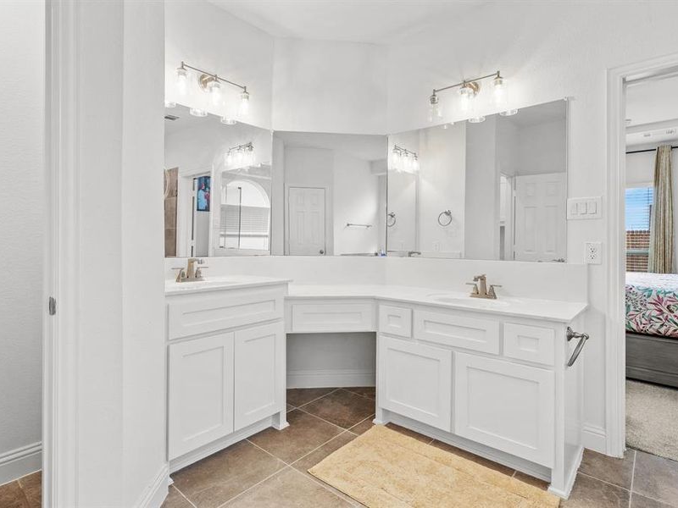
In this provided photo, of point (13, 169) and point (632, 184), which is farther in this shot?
point (632, 184)

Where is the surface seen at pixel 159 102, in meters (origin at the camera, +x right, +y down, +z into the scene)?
(-0.77, -0.65, 1.71)

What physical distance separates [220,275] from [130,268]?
1159 millimetres

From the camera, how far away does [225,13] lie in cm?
265

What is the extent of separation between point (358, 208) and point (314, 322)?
3.22 ft

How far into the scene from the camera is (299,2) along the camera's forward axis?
253 cm

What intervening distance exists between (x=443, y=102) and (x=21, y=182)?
8.13ft

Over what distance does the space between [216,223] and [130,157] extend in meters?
1.15

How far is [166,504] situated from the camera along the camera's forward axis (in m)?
1.68

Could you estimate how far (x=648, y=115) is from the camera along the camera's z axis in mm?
4426

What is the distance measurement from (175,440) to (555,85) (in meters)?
2.76

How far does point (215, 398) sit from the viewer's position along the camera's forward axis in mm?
1988

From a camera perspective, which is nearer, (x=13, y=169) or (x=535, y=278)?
(x=13, y=169)

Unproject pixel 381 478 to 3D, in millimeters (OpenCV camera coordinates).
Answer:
(202, 1054, 1825)

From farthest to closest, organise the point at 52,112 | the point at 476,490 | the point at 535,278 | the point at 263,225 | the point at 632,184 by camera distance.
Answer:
the point at 632,184
the point at 263,225
the point at 535,278
the point at 476,490
the point at 52,112

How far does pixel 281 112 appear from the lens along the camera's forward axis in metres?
2.92

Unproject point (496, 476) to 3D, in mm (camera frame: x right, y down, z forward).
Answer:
(744, 1051, 1821)

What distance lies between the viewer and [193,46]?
250cm

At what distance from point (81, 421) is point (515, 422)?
1759 mm

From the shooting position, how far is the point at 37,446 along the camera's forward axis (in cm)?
193

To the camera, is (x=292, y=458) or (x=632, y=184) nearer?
(x=292, y=458)

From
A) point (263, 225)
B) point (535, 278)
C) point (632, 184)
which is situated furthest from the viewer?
point (632, 184)

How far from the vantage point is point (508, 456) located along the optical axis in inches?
75.3
